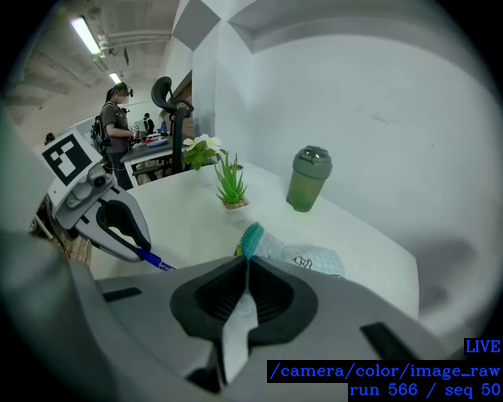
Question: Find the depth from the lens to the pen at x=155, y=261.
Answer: Roughly 12.8 centimetres

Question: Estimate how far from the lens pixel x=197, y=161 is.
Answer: Roughly 28.4 centimetres

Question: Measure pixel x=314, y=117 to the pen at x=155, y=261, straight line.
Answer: Roughly 56.7 centimetres

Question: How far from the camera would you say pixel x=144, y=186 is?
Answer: Roughly 33.6 centimetres

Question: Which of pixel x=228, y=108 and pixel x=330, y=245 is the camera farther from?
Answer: Pixel x=228, y=108

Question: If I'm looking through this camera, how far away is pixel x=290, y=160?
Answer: Roughly 49.4 centimetres

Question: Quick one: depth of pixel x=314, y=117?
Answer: Roughly 34.6 centimetres

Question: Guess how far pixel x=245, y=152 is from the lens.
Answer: Roughly 69.9 centimetres

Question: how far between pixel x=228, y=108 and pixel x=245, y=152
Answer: Roughly 27.0 centimetres

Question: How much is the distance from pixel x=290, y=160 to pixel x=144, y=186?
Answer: Roughly 58.5 centimetres

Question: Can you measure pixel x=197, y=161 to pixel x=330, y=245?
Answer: Roughly 37.0 centimetres

